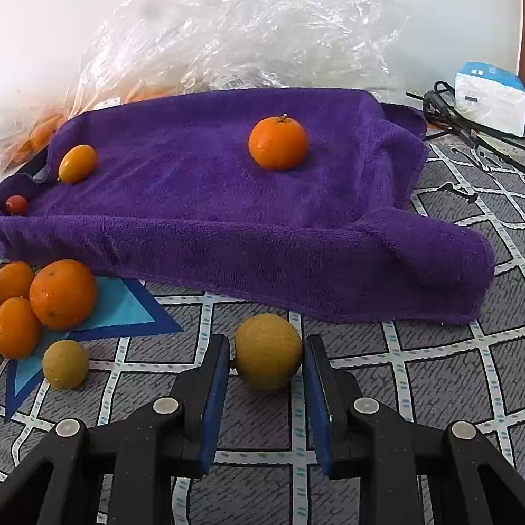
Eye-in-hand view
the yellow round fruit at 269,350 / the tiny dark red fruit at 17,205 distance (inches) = 10.6
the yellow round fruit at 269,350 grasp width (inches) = 0.9
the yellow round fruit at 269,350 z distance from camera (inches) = 4.2
